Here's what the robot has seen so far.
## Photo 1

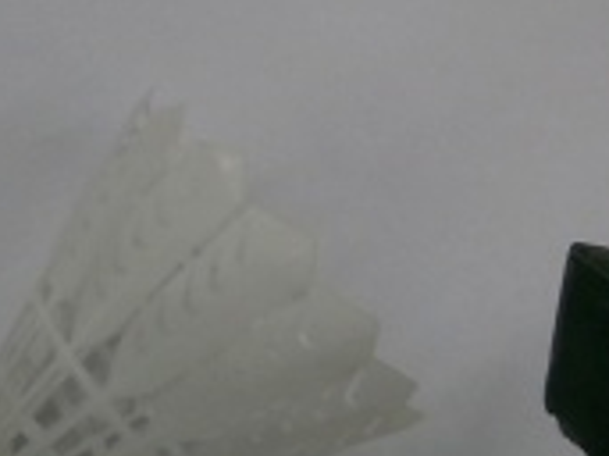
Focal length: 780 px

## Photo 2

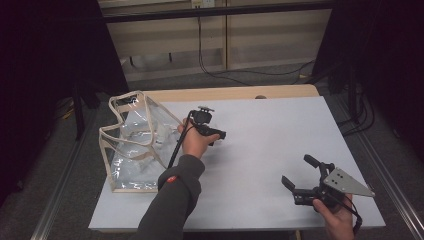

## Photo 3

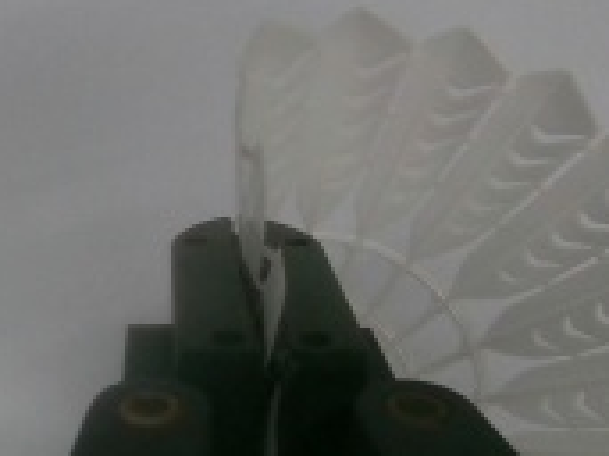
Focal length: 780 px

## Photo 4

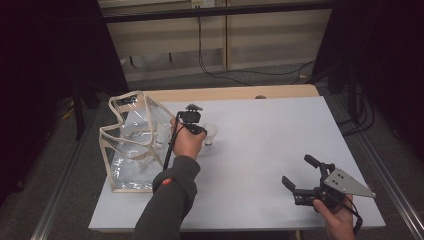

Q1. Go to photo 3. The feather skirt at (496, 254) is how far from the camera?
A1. 6.4 in.

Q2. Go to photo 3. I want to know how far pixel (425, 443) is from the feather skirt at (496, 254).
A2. About 3.9 in.

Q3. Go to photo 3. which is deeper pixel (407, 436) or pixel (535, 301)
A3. Probably pixel (535, 301).

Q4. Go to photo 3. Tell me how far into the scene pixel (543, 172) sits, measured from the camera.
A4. Looks like 5.9 in.

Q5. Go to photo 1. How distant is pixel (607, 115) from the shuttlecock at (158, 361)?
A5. I'd say 5.4 in.

